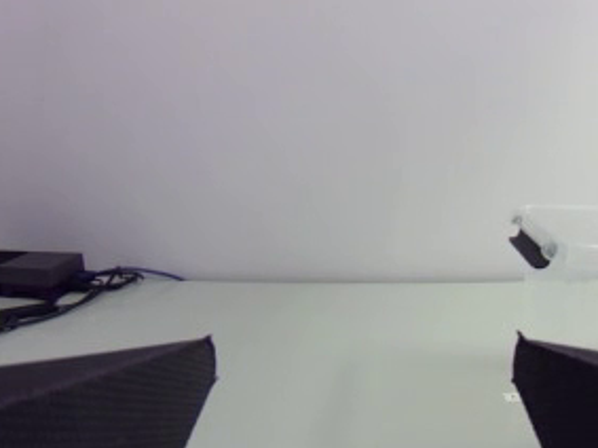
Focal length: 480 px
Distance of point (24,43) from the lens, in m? It's 0.807 meters away.
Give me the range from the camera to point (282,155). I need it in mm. 786 millimeters.
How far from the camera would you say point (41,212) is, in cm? I'd estimate 87.5 centimeters.
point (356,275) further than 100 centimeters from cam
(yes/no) no
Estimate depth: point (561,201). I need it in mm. Roughly 733 millimeters.
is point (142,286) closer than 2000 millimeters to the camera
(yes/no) yes
